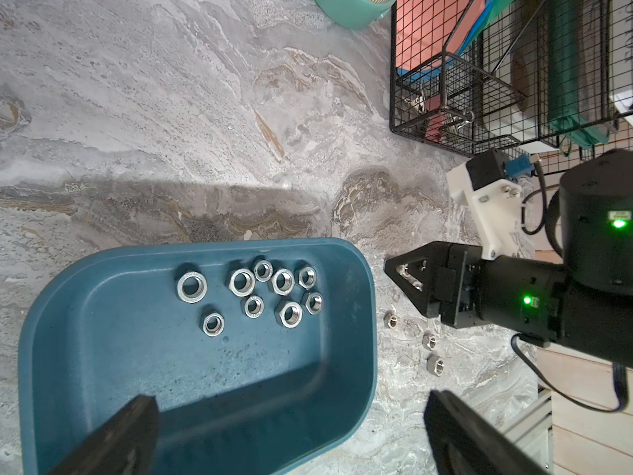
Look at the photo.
1. Along the gripper's forward direction, how far do the fingertips have left to the nut at (x=289, y=311), in centimetres?
Approx. 16.2 centimeters.
2. Say whether the arm needs to shift left or right to align with the teal storage box at (x=264, y=392).
Left.
3. How far forward is the teal storage box at (x=264, y=392), measured from the fingertips along where the gripper points, in centimetres?
Approx. 11.8 centimeters.
4. Where is the nut at (x=289, y=311) left-right relative to the gripper fingers, and how far, in centimetres?
0.2 centimeters to the left.
